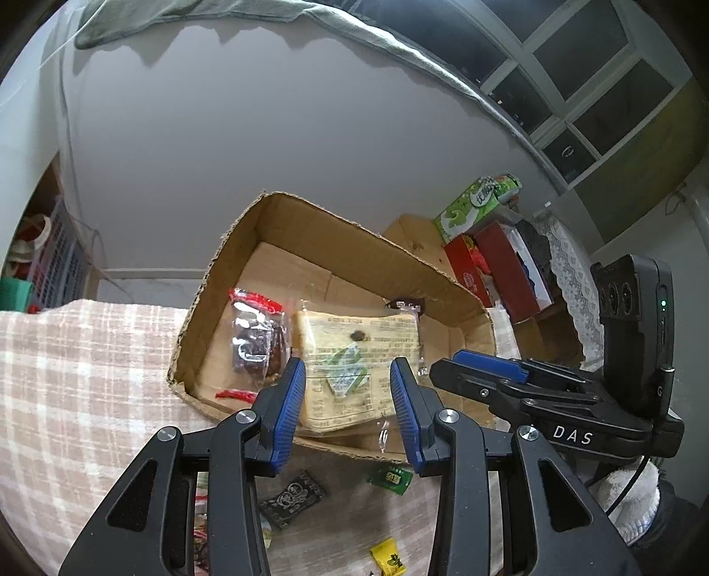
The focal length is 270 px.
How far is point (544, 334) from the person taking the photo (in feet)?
3.960

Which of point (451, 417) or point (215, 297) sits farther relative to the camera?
point (215, 297)

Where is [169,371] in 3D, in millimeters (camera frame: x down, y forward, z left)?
(40, 116, 93)

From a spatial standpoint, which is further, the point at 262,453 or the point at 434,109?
the point at 434,109

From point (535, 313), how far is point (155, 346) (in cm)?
83.5

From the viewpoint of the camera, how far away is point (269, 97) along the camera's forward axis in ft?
1.269

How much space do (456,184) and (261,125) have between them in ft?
1.882

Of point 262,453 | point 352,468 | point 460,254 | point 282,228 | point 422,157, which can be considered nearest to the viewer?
point 262,453

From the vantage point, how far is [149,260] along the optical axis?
0.688m

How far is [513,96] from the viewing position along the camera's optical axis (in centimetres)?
110.2

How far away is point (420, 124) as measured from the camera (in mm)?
515

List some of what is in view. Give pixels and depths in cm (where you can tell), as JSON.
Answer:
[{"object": "open cardboard box", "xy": [333, 239], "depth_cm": 23.9}, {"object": "black packet", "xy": [293, 496], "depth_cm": 15.7}, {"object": "pink checked cloth", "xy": [80, 377]}]

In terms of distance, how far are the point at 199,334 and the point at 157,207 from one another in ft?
1.922

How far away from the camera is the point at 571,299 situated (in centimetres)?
86.8

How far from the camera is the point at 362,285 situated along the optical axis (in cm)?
27.7

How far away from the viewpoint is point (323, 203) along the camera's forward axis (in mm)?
700

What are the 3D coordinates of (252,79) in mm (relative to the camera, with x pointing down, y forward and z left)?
(-375, 342, 168)

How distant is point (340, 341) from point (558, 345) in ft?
4.965
